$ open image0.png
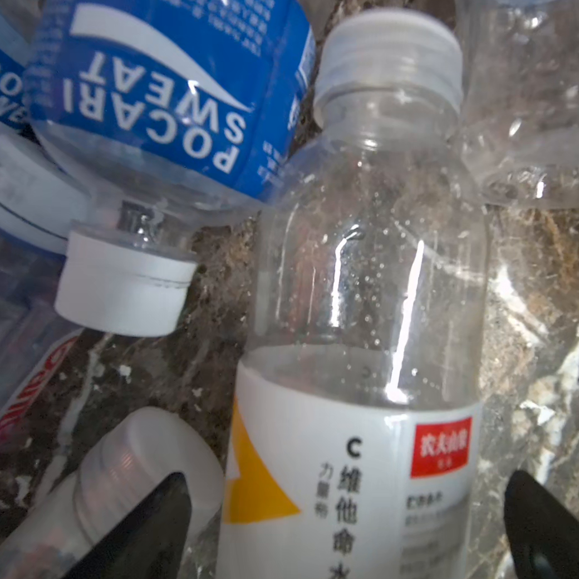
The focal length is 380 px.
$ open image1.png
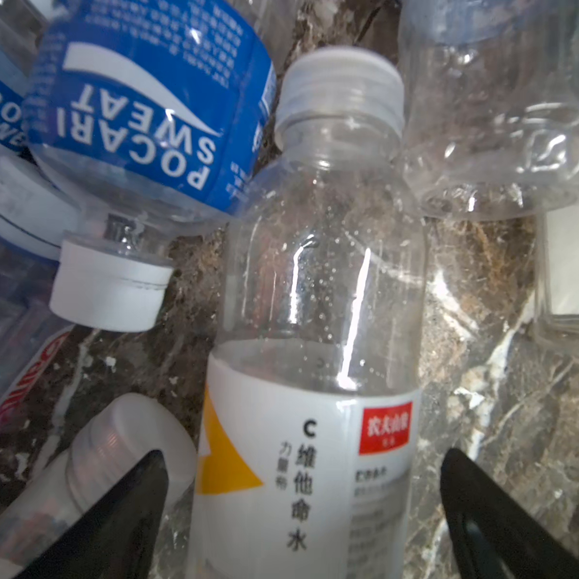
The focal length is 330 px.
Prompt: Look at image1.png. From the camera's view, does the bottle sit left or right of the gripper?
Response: Left.

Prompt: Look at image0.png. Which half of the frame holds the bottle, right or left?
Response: Left.

